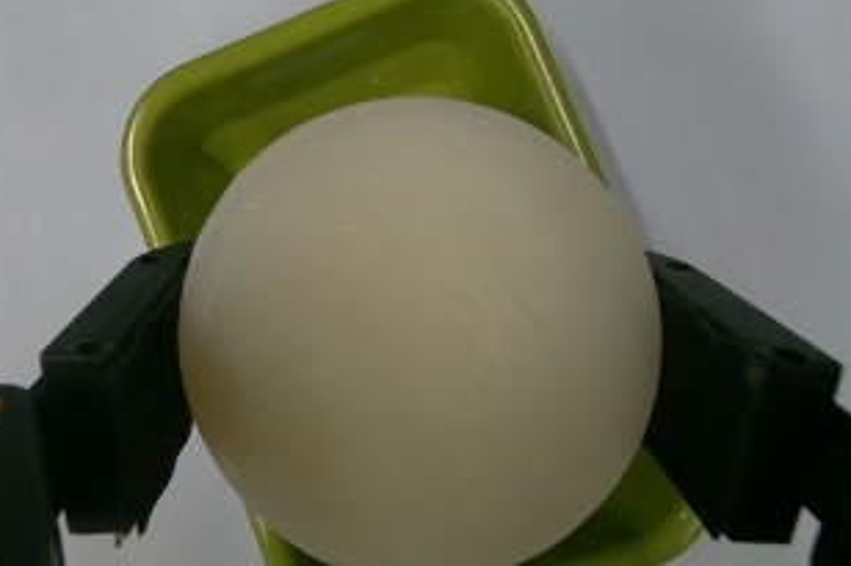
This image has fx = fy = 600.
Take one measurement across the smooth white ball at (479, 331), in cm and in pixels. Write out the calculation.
Real span ≈ 6.2 cm
Edge pixels: (180, 331), (658, 331)
Span in the image = 658 − 180 = 478 px
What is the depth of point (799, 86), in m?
0.149
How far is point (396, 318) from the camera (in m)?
0.070
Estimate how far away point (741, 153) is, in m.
0.150
